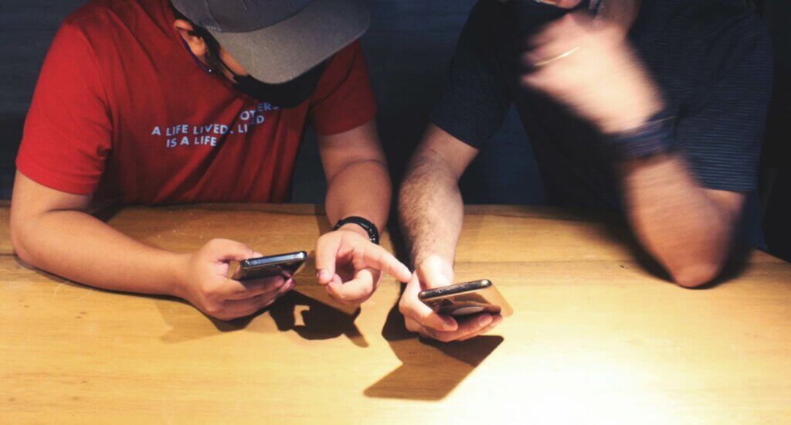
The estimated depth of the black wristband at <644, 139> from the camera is 43 in.
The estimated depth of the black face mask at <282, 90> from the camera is 44 in.
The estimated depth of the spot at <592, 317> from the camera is 40 in.
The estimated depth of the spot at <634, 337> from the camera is 39 in.
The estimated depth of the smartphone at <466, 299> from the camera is 36 in.
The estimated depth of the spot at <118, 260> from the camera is 41 in.
